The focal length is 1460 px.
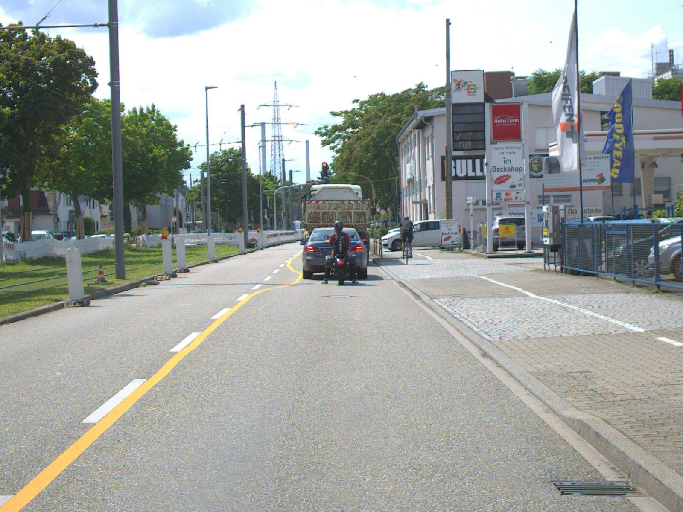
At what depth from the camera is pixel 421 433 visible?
35.5 feet

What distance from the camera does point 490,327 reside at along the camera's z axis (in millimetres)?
20508

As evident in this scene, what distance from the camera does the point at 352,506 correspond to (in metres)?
8.12

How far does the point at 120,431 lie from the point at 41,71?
63098mm

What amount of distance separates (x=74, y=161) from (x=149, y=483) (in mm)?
72424

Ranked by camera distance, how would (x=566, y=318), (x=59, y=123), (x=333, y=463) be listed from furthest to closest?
(x=59, y=123) → (x=566, y=318) → (x=333, y=463)

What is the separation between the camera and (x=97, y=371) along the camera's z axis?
601 inches

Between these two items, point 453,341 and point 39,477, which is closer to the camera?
point 39,477

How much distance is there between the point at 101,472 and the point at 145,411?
285cm

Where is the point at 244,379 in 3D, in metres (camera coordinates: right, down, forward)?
(-0.94, 1.20, 14.21)

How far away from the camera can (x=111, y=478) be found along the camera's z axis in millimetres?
8946

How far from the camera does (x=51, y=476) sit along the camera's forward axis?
30.2 ft

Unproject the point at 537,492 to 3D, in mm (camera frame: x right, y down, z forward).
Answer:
(1145, 1375, 8556)

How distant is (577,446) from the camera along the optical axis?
33.7ft

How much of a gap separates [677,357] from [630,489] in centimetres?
715

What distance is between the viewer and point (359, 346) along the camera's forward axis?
18077 mm

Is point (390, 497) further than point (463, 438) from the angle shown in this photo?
No

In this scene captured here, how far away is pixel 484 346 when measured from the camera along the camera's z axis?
718 inches

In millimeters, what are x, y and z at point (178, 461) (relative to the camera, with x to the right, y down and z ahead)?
(-1055, 1323, 9462)

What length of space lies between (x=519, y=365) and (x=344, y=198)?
147ft

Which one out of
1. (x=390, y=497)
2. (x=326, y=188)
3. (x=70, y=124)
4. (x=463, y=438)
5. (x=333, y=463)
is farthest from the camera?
(x=70, y=124)

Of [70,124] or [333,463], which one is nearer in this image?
[333,463]

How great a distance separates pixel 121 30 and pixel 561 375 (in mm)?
30997
